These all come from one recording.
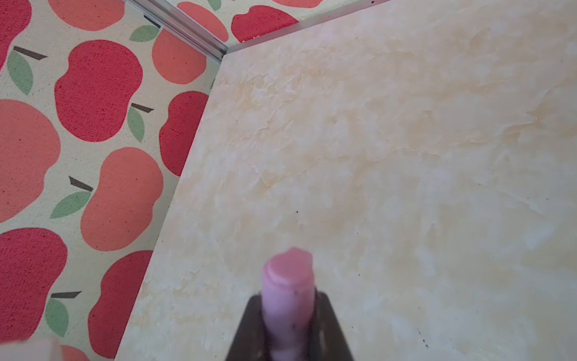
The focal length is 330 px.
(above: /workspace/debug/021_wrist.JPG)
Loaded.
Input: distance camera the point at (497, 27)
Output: approx. 12.4 inches
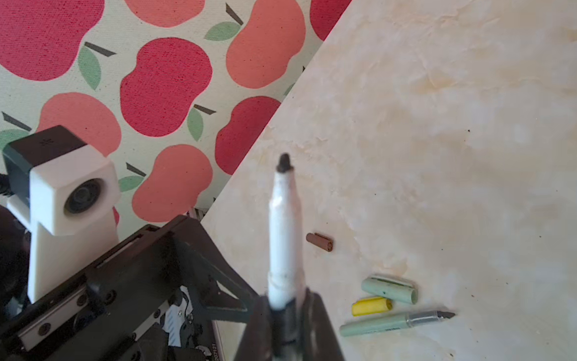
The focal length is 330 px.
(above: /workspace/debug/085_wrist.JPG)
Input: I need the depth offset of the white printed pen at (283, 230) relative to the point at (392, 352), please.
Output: approx. -10.3 inches
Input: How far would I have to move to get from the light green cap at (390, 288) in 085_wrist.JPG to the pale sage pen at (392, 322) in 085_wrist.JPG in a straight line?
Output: approx. 1.1 inches
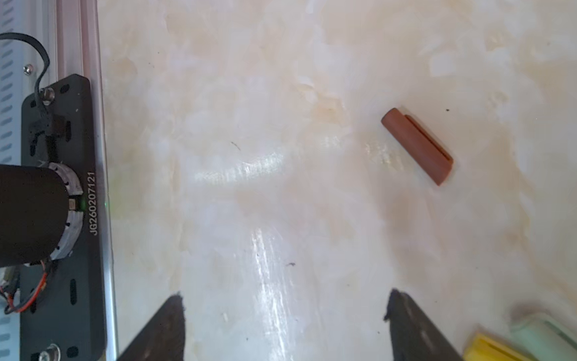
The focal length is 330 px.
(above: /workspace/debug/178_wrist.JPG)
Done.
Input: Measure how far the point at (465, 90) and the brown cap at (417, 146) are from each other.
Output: approx. 1.5 inches
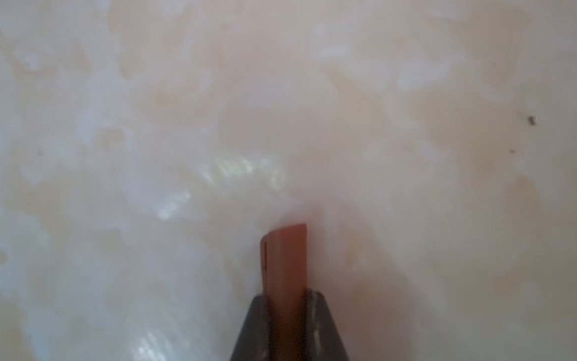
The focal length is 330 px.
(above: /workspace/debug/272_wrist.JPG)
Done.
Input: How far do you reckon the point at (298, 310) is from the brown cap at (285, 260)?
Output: approx. 0.5 inches
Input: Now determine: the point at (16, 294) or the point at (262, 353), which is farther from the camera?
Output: the point at (16, 294)
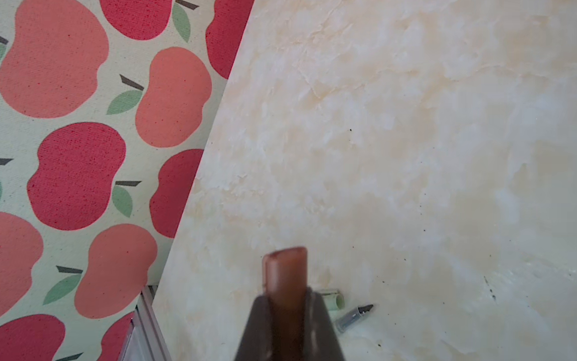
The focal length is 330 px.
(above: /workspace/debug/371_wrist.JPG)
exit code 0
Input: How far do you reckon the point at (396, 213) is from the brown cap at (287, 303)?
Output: approx. 9.7 inches
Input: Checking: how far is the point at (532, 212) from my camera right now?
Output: approx. 9.5 inches
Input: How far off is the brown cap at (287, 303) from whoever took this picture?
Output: approx. 3.8 inches
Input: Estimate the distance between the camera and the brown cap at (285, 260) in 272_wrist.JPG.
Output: approx. 3.8 inches
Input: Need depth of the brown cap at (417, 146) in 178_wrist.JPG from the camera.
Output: approx. 6.8 inches
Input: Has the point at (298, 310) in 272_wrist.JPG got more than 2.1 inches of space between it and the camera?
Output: yes
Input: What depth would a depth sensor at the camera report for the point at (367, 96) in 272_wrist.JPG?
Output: approx. 4.1 inches
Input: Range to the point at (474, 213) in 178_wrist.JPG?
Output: approx. 6.7 inches
